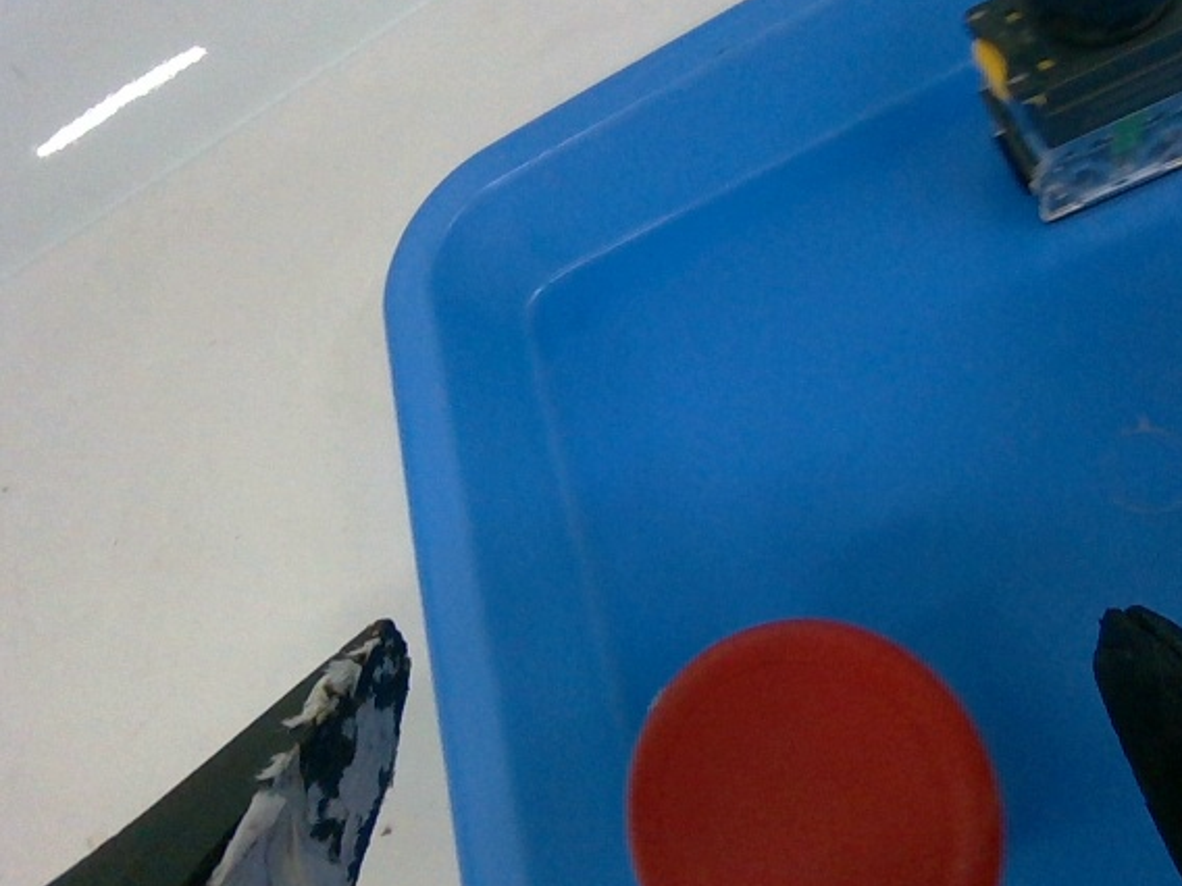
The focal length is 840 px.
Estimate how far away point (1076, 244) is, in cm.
16.8
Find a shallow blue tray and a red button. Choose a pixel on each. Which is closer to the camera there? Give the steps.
Shallow blue tray: pixel (425, 458), depth ≈ 17.1 cm
Red button: pixel (818, 778), depth ≈ 7.9 cm
Compare the depths: 7.9 < 17.1
Closer to the camera: red button
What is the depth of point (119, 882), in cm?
6.3
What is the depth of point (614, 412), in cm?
19.5
